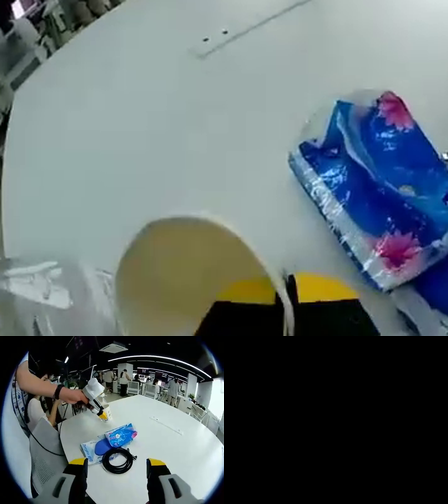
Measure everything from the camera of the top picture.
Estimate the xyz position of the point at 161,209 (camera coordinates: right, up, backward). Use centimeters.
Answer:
(-6.1, -3.9, -24.7)

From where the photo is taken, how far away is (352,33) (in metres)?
0.31

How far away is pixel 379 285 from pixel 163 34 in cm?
50.2

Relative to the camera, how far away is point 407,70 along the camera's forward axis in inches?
9.63

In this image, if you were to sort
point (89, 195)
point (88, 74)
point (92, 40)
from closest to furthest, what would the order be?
point (89, 195) < point (88, 74) < point (92, 40)

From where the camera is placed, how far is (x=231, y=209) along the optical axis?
0.740 feet

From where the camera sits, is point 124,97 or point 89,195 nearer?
point 89,195

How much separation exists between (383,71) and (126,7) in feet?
2.45

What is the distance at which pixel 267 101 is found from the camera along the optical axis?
10.89 inches

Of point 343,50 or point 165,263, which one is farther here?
point 343,50

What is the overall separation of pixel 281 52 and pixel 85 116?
316mm

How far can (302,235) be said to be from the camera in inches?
7.64

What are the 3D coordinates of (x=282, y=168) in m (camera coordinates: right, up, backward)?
(0.052, 0.000, -0.230)

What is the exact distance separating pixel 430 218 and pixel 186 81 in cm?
31.5

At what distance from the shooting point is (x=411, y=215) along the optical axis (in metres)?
0.14

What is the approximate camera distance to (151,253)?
0.11 metres

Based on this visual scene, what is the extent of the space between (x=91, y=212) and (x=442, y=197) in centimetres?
34.3

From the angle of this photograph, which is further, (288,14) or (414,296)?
(288,14)

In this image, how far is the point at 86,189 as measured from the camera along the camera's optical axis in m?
0.30

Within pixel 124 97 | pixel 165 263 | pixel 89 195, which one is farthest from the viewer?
pixel 124 97

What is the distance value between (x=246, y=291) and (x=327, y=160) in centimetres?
12.9

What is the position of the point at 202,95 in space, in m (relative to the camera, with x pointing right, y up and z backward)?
(-0.028, 0.087, -0.313)

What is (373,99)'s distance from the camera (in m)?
0.18
